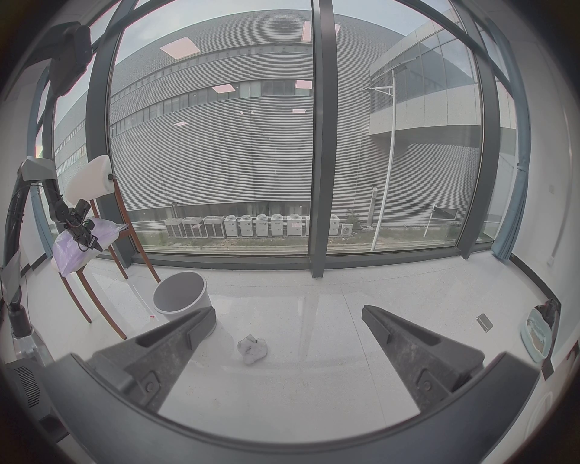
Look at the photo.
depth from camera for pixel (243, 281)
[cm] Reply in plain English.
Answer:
The distance between the lens and pixel (243, 281) is 87.2 cm.
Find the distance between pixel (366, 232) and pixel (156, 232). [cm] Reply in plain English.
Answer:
The Euclidean distance from pixel (366, 232) to pixel (156, 232) measures 143.2 cm.
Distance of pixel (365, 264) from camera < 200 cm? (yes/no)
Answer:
Yes.
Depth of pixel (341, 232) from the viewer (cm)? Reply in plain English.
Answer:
Pixel (341, 232) appears at a camera distance of 94.1 cm.
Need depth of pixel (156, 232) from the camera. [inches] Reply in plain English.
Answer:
The depth of pixel (156, 232) is 35.7 in.
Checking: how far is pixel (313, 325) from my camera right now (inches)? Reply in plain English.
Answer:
Pixel (313, 325) sits 24.3 in from the camera.
